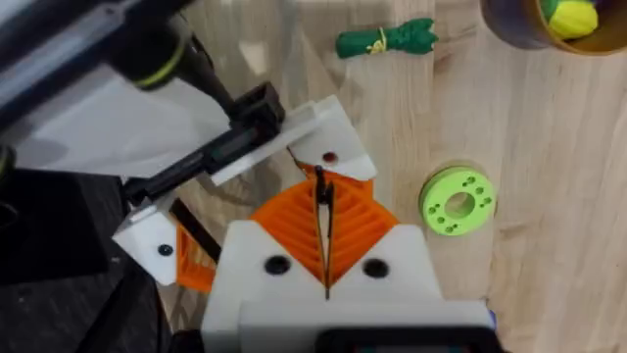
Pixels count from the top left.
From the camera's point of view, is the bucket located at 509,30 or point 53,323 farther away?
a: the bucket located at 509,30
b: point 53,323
b

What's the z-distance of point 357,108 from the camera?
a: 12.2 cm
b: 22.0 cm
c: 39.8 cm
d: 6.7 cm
c

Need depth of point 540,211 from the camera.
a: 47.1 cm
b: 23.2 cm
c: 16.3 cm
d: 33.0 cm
a

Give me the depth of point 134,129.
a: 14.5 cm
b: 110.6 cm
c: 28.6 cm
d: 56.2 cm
a

